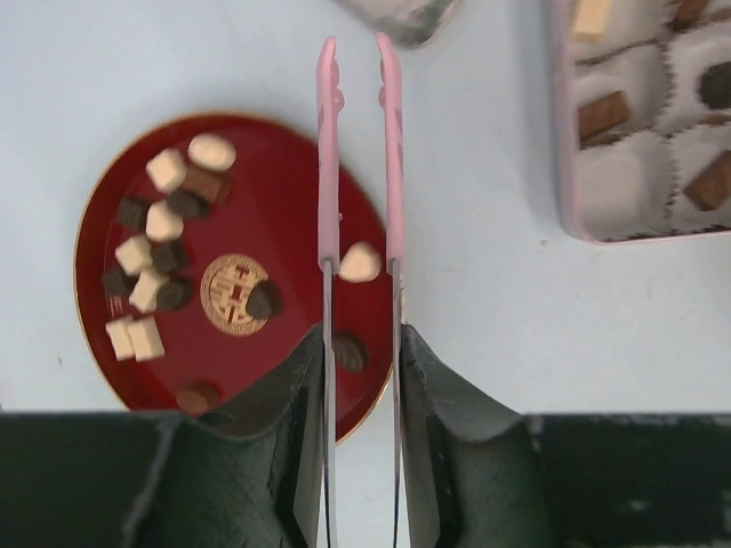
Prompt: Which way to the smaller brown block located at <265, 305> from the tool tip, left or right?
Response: Left.

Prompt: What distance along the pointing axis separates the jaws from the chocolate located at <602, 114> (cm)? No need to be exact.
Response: About 18 centimetres.

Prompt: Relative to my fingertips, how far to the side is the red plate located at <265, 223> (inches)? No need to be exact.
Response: 3 inches left.

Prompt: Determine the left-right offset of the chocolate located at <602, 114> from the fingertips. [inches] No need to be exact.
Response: 6 inches right.

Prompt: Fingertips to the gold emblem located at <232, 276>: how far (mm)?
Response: About 263 millimetres.

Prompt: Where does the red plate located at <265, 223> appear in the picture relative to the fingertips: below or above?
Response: Above.

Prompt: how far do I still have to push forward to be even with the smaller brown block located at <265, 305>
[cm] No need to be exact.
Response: About 13 centimetres.

